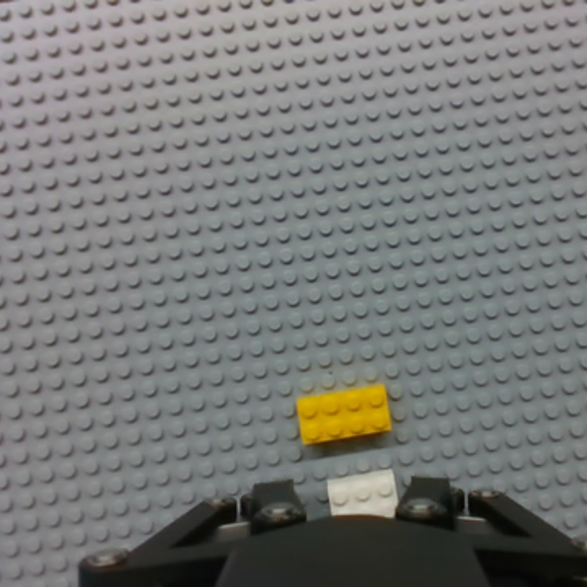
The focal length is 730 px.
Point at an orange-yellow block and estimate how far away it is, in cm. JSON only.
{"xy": [343, 414], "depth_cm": 26.3}
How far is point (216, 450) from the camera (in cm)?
26.8
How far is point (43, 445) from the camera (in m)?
0.27
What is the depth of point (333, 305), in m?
0.27
